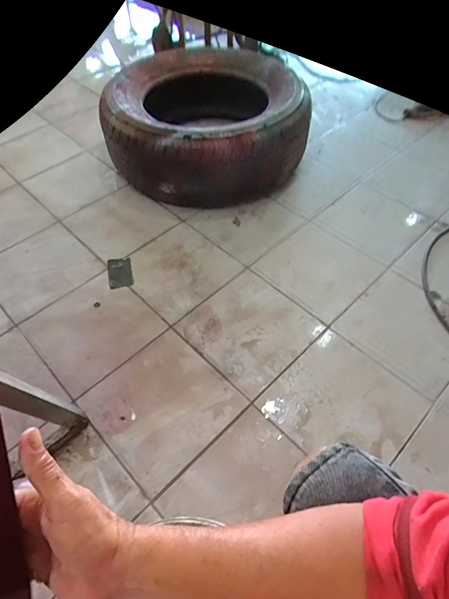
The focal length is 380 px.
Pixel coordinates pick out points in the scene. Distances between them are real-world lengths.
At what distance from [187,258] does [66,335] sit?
1.324 feet

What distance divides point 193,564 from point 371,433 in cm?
66.2

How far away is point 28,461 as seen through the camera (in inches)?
11.42

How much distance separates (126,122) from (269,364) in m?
0.849

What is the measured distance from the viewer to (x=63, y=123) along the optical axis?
6.664 ft

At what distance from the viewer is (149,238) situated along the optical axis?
46.74 inches

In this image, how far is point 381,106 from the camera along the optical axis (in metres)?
1.650

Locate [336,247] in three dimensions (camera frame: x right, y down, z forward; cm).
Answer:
(34.2, -16.1, 116.7)

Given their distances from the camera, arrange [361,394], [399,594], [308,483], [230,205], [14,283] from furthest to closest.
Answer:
[230,205], [14,283], [361,394], [308,483], [399,594]

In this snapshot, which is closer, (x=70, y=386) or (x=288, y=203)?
(x=70, y=386)

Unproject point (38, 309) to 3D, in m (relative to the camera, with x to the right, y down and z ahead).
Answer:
(-0.512, 0.028, 1.048)

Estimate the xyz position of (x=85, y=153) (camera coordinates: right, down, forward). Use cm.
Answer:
(-56.2, -58.9, 153.3)

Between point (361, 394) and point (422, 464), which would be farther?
point (361, 394)

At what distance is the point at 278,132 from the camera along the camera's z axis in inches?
44.84

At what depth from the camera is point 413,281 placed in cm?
108.9

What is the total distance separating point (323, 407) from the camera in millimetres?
871

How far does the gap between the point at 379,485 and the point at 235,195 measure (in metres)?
1.012

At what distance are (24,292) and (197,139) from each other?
26.04 inches

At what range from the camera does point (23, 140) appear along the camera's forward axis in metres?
1.535

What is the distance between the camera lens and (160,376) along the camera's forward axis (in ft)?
3.054

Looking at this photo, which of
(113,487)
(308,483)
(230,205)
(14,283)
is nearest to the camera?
(308,483)

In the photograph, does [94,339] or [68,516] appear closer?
[68,516]

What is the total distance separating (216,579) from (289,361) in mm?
687
